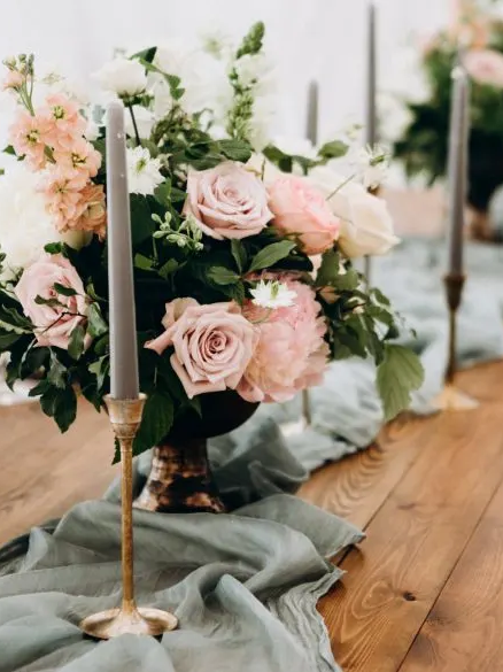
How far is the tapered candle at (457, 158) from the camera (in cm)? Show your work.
Edges: (461, 66), (452, 274)
Real span ≈ 27.4 cm
Span in pixels = √((461 − 452)² + (274 − 66)²) = 208 px
Focal length ≈ 1320 px
Distance = focal length × real span ÷ span in pixels = 1320 × 27.4 ÷ 208 = 173.9 cm
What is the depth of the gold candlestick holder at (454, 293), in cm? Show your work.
Edges: (458, 276), (457, 411)
Real span ≈ 17.9 cm
Span in pixels = √((458 − 457)² + (411 − 276)²) = 135 px
Distance = focal length × real span ÷ span in pixels = 1320 × 17.9 ÷ 135 = 175.0 cm
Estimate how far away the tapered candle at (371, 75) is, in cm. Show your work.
Edges: (371, 3), (371, 146)
Real span ≈ 20.6 cm
Span in pixels = 146 − 3 = 143 px
Distance = focal length × real span ÷ span in pixels = 1320 × 20.6 ÷ 143 = 190.2 cm
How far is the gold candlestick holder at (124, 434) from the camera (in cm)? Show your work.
Edges: (115, 398), (130, 635)
Real span ≈ 18.2 cm
Span in pixels = √((130 − 115)² + (635 − 398)²) = 237 px
Distance = focal length × real span ÷ span in pixels = 1320 × 18.2 ÷ 237 = 101.4 cm
